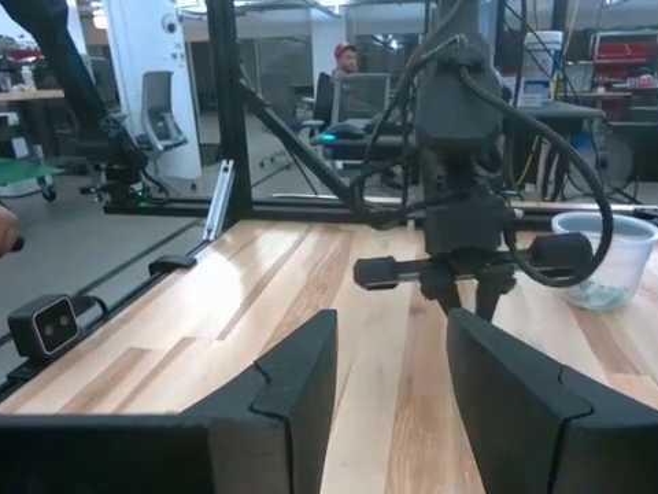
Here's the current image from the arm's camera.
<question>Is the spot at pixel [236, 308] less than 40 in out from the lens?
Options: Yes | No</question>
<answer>Yes</answer>
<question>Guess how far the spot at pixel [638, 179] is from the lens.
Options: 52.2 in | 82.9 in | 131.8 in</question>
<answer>131.8 in</answer>
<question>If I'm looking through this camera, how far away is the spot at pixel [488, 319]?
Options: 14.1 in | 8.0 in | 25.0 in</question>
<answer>14.1 in</answer>
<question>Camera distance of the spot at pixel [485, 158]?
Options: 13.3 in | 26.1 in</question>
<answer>13.3 in</answer>
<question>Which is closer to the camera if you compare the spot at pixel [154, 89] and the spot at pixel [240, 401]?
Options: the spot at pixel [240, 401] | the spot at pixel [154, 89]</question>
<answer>the spot at pixel [240, 401]</answer>
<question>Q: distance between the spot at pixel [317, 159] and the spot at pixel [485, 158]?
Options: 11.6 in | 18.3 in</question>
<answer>18.3 in</answer>
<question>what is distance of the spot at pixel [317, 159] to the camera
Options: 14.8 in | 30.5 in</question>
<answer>30.5 in</answer>
